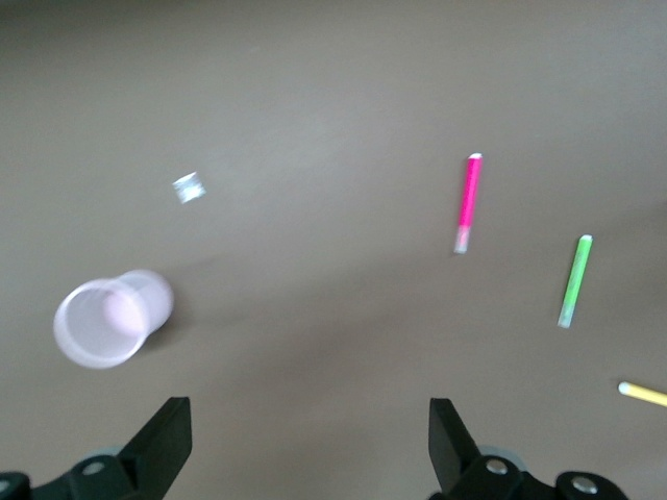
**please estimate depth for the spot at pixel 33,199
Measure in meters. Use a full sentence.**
Along the camera's viewing axis, the spot at pixel 33,199 is 0.490 meters out.

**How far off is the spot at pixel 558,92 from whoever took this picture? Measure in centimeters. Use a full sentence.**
Along the camera's viewing axis, the spot at pixel 558,92 is 53.7 centimeters out.

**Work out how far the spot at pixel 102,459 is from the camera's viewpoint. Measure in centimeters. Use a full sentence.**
Seen from the camera, the spot at pixel 102,459 lies at a depth of 10.6 centimeters.

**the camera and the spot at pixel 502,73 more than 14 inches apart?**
Yes.

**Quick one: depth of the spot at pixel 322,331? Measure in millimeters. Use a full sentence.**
The z-distance from the camera to the spot at pixel 322,331 is 542 millimeters.

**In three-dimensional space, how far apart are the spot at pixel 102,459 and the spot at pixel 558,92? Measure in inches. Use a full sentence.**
Taking depth into account, the spot at pixel 102,459 and the spot at pixel 558,92 are 24.6 inches apart.

